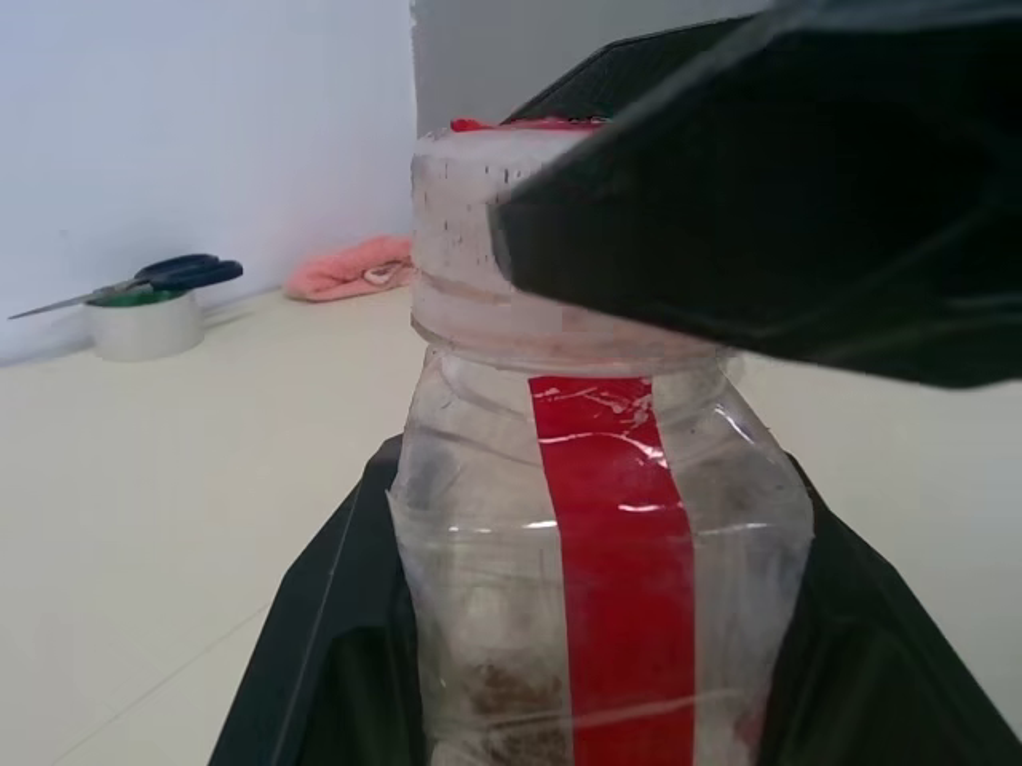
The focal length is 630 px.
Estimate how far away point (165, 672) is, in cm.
22.8
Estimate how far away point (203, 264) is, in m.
0.583
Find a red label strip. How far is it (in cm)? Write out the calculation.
Location: (623, 522)
Edges: (563, 577), (692, 562)
Span in the image = √((692 - 563)² + (577 - 562)²) = 130 px
Physical span ≈ 1.2 cm
Distance = focal length · physical span / span in the image = 630 · 1.2 / 130 = 5.8 cm
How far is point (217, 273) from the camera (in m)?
0.583
